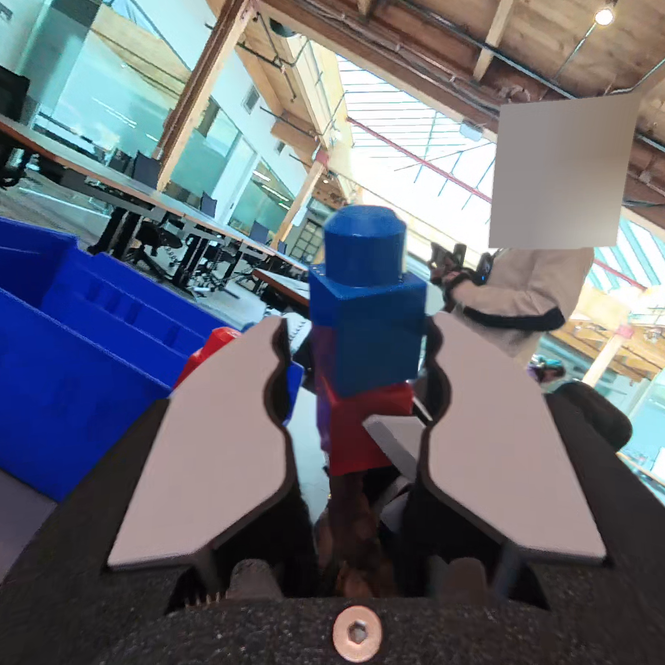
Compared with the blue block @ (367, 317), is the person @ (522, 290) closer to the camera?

No

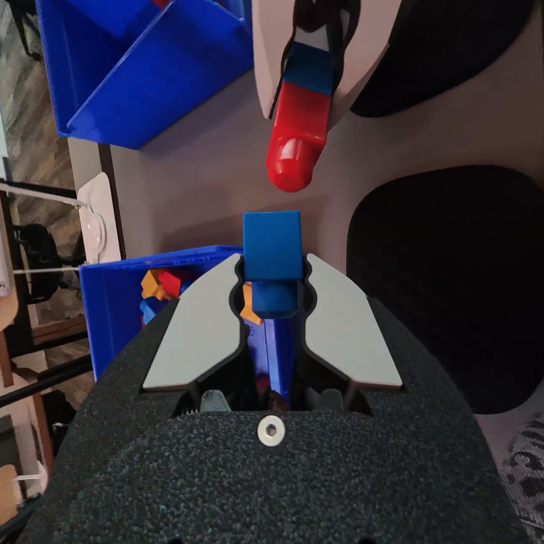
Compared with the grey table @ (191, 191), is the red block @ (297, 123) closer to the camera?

Yes

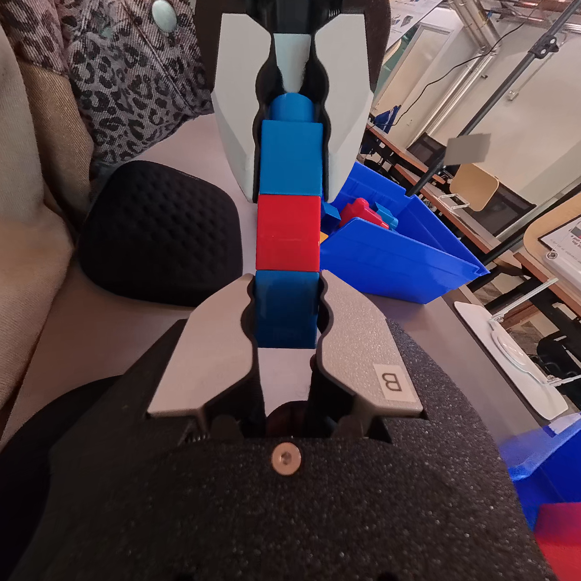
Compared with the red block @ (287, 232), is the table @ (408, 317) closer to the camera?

No

